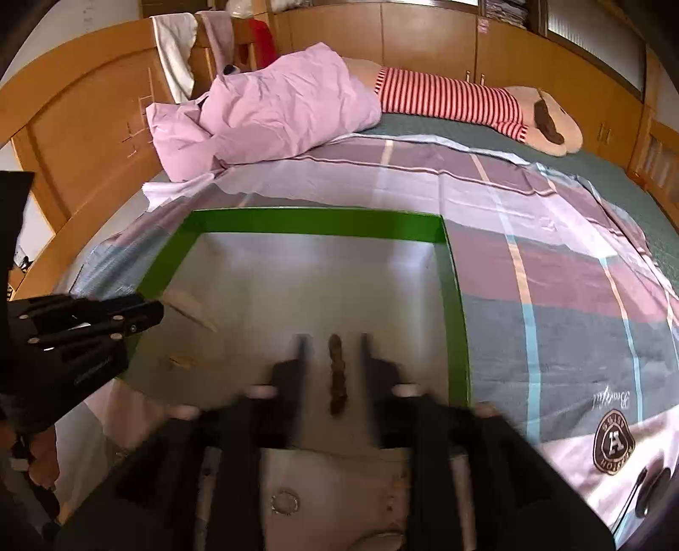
The spot at (455, 353): more than 7 centimetres from the lens or not? Write 1 for yes and 0 for no.
Answer:
1
The spot at (442, 165): more than 100 centimetres from the lens or not? Write 1 for yes and 0 for no.
Answer:
0
The spot at (155, 115): more than 20 centimetres from the lens or not? Write 1 for yes and 0 for no.
Answer:
1
The spot at (461, 302): more than 30 centimetres from the lens or not? Write 1 for yes and 0 for no.
Answer:
0
The spot at (232, 417): more than 20 centimetres from the lens or not? Write 1 for yes and 0 for no.
Answer:
0
The spot at (495, 244): more than 54 centimetres from the lens or not? Write 1 for yes and 0 for no.
Answer:
0
how far away is the spot at (155, 115) from the spot at (442, 165)
Roughly is fine. Write numbers in words.
Answer:
Sixty-two centimetres
